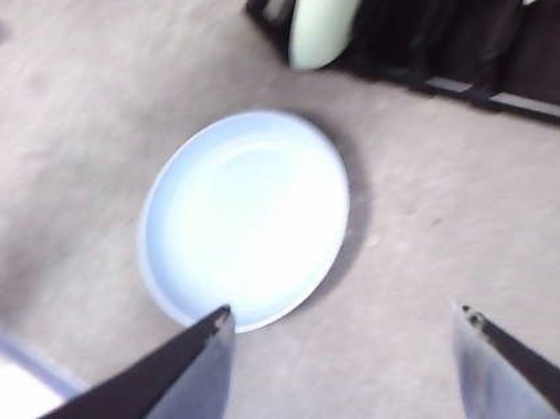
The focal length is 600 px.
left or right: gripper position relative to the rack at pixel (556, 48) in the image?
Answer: Left
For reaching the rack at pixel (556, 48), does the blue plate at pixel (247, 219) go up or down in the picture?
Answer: Up
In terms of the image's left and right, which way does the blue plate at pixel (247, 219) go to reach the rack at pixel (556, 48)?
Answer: Right
